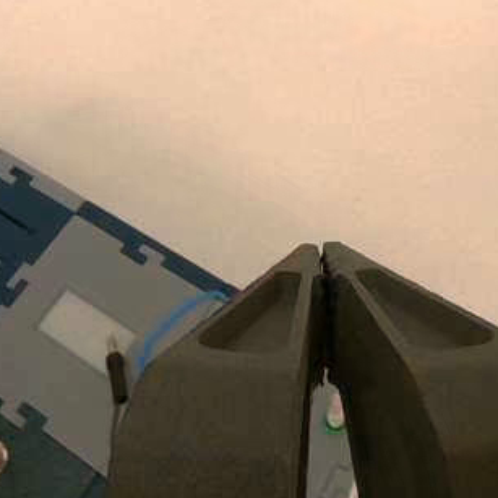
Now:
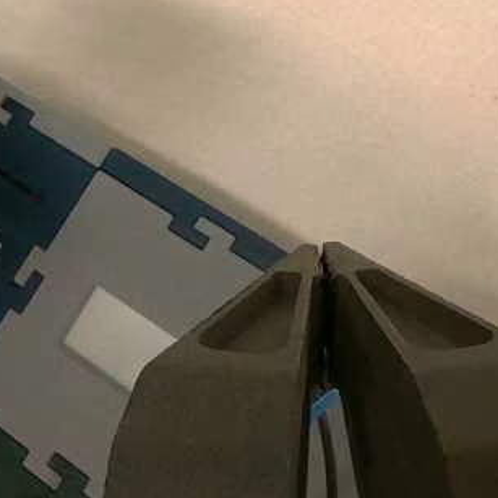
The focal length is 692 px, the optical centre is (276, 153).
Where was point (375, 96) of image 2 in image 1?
[272, 196]
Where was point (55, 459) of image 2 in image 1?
[23, 407]
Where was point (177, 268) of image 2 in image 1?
[124, 277]
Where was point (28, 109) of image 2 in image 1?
[29, 175]
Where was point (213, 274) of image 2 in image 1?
[150, 282]
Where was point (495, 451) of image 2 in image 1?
on the gripper
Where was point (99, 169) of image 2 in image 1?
[75, 214]
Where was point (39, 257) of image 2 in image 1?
[26, 269]
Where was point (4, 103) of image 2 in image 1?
[12, 170]
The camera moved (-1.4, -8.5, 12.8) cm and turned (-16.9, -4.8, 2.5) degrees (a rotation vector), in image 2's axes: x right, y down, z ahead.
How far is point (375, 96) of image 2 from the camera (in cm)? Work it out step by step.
Match in image 1: (272, 196)
Lens distortion: small
Corrected for the turn = (272, 196) rotated by (16.9, 4.8, -2.5) degrees = (329, -13)
Parallax in y = -13 - 96 = -109 px
Pixels from centre = -13 - 153 = -166 px
Depth = (focal length · move down - pixels from centre · move ahead) / parallax = (692 · (-8.5) - (-166) · 12.8) / (-109) = (-5882 - (-2124.8)) / (-109) = -3757.2 / (-109) = 34.5 cm
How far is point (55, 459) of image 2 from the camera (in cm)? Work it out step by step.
Match in image 1: (23, 407)
Lens distortion: small
Corrected for the turn = (23, 407) rotated by (16.9, 4.8, -2.5) degrees = (106, 197)
Parallax in y = 197 - 459 = -262 px
Pixels from centre = 197 - 153 = 44 px
Depth = (focal length · move down - pixels from centre · move ahead) / parallax = (692 · (-8.5) - 44 · 12.8) / (-262) = (-5882 - 563.2) / (-262) = -6445.2 / (-262) = 24.6 cm
